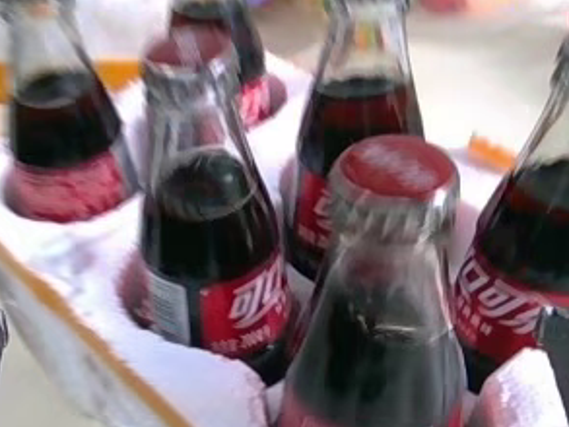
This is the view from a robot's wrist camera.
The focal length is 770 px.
real distance pixel column 371, row 103 to pixel column 535, row 290: 3.4 inches
depth at pixel column 220, row 111: 9.1 inches
range to pixel column 336, row 33: 10.9 inches
closest to lens, pixel column 387, row 360 or pixel column 535, row 290: pixel column 387, row 360
pixel column 371, row 103 distance from lens: 11.0 inches
pixel column 496, row 336 depth value: 9.7 inches
pixel column 117, row 391 depth from viewpoint: 10.1 inches
